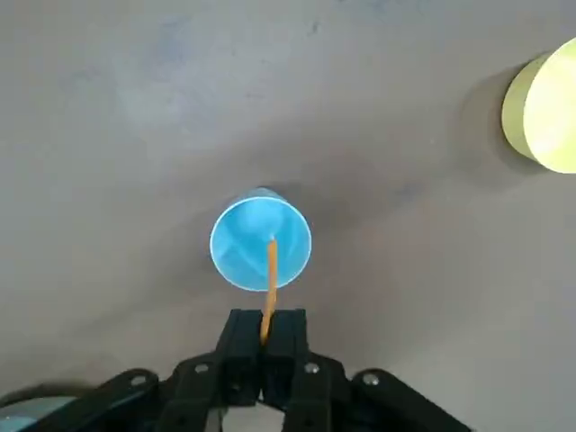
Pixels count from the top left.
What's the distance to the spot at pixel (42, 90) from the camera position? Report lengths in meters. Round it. approximately 0.29 meters
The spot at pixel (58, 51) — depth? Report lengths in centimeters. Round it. approximately 28 centimeters
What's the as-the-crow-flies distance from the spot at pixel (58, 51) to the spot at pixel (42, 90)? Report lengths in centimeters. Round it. approximately 3 centimeters
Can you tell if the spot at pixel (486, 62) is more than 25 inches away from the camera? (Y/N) N
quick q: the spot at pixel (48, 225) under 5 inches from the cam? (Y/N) N
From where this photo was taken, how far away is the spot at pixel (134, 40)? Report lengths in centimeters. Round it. approximately 28 centimeters
